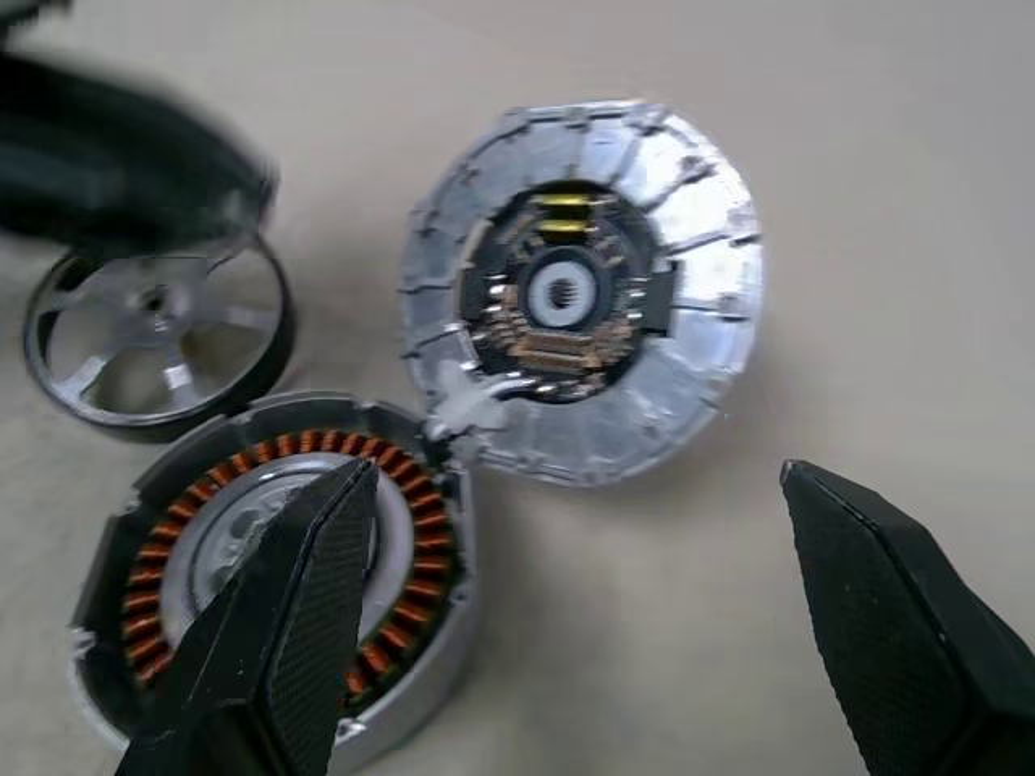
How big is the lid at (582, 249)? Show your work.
Actual size ≈ 7.7 cm
Endpoints: (582, 104), (582, 485)
Apparent size = 485 − 104 = 381 px
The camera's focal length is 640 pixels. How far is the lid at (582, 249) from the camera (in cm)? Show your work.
Depth = focal length × actual size ÷ apparent size = 640 × 7.7 ÷ 381 = 12.9 cm
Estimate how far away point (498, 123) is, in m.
0.139
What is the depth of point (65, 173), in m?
0.107
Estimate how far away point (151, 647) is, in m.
0.124
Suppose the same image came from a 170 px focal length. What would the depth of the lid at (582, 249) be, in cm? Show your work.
Depth = focal length × actual size ÷ apparent size = 170 × 7.7 ÷ 381 = 3.4 cm
